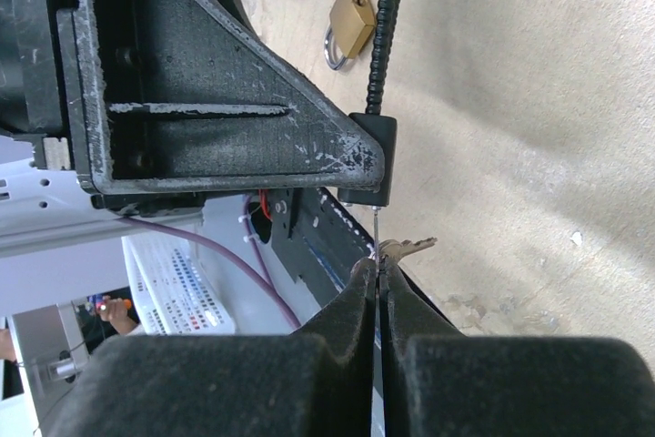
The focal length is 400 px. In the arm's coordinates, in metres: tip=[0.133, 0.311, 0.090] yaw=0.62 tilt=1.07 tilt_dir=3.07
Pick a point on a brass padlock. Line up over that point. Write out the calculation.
Brass padlock: pixel (357, 34)
Going straight down, the gripper lands at: (513, 227)
Offset right in the picture ≈ -0.116 m
Offset up in the picture ≈ 0.100 m
Picture right, in the arm's axes = (cos(yaw), sin(yaw)) = (cos(0.62), sin(0.62)) = (0.814, 0.581)
Picture up, in the arm's axes = (-sin(yaw), cos(yaw)) = (-0.581, 0.814)
Move = offset right × picture right + offset up × picture up = -0.116 × (0.814, 0.581) + 0.100 × (-0.581, 0.814) = (-0.153, 0.014) m
Goal = tip + move = (0.133, 0.311) + (-0.153, 0.014) = (-0.020, 0.325) m
Length of the move = √((-0.153)² + 0.014²) = 0.154 m
Lined up to begin with (within 0.02 m)? 0.154 ≥ 0.02, so no
